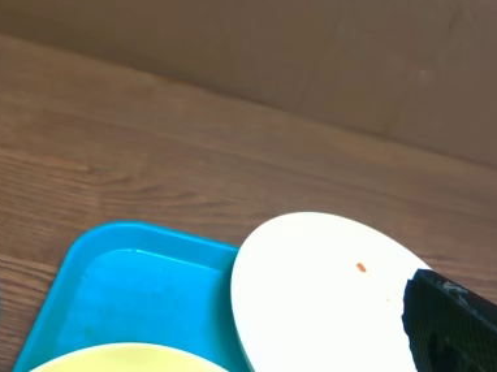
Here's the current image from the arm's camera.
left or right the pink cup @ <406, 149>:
not visible
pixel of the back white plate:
<323, 293>
